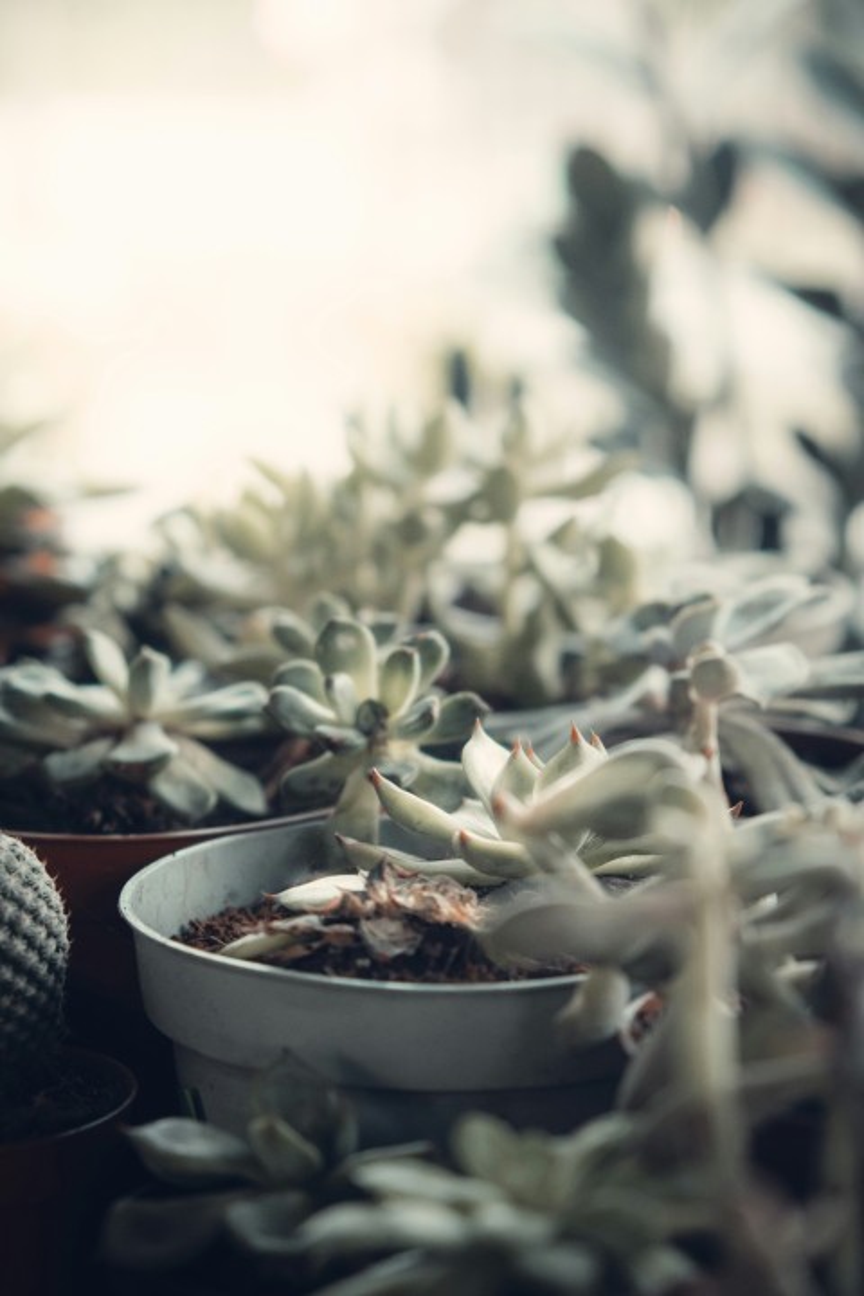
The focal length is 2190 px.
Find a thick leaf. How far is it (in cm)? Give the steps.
Position in the image: (605, 794)
Opposite edges: (504, 823), (701, 760)
Size in the image = sqrt((701 - 504)^2 + (823 - 760)^2) = 207 px
True size: about 4.3 cm
Distance from the camera = focal length * true size / size in the image = 2190 * 4.3 / 207 = 45.5 cm
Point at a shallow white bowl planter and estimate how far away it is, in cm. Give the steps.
Position in the image: (344, 1016)
Opposite edges: (121, 911), (603, 1106)
Size in the image = sqrt((603 - 121)^2 + (1106 - 911)^2) = 520 px
True size: about 11.6 cm
Distance from the camera = focal length * true size / size in the image = 2190 * 11.6 / 520 = 48.9 cm
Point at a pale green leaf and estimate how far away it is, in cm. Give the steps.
Position in the image: (350, 654)
Opposite edges: (328, 621), (377, 695)
Size in the image = sqrt((377 - 328)^2 + (695 - 621)^2) = 89 px
True size: about 2.5 cm
Distance from the camera = focal length * true size / size in the image = 2190 * 2.5 / 89 = 61.5 cm
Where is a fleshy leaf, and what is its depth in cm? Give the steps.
Position in the image: (191, 1152)
Opposite edges: (128, 1138), (256, 1167)
Size in the image = sqrt((256 - 128)^2 + (1167 - 1138)^2) = 131 px
True size: about 2.8 cm
Distance from the camera = focal length * true size / size in the image = 2190 * 2.8 / 131 = 46.8 cm
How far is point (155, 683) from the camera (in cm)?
66.4
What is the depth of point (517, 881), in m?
0.534
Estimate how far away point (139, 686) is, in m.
0.663
